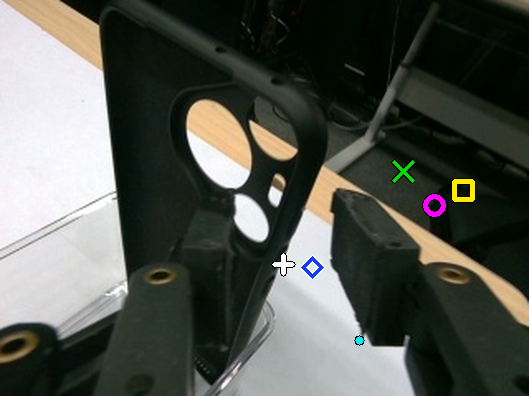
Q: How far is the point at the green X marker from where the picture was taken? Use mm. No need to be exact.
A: 1582 mm.
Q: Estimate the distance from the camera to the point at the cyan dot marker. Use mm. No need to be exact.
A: 229 mm.
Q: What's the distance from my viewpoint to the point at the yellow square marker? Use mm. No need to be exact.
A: 810 mm.
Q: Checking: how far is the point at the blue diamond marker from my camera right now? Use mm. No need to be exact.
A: 261 mm.
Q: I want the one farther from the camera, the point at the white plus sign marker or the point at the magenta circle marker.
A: The point at the magenta circle marker.
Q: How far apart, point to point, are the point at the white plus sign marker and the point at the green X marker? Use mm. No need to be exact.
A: 1462 mm.
